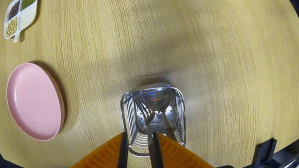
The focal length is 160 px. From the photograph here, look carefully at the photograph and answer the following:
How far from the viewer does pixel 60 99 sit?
0.278 metres

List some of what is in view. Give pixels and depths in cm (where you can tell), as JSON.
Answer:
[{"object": "pink plate", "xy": [34, 101], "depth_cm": 30.3}, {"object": "spoon", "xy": [158, 95], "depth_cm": 26.3}, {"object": "wire cutlery holder", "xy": [153, 118]}]

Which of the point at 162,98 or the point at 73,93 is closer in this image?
the point at 162,98

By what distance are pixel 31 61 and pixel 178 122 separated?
378 mm

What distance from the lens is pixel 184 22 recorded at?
0.853ft

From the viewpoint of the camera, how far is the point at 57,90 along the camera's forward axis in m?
0.273

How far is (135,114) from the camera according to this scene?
0.270m

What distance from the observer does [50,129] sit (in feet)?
0.977

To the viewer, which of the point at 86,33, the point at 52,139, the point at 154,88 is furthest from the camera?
the point at 52,139

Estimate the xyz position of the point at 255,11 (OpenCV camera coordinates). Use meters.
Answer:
(0.229, -0.169, 0.238)

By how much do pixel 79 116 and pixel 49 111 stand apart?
8.0 centimetres

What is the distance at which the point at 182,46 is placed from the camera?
0.870 ft

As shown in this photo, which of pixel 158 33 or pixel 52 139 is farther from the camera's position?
pixel 52 139

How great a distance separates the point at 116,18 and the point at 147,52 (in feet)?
0.332

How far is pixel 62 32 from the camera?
290 mm

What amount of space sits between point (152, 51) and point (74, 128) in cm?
25.2

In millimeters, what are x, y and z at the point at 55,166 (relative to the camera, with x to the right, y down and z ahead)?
(-265, 285, 331)

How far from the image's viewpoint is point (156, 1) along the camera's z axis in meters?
0.261
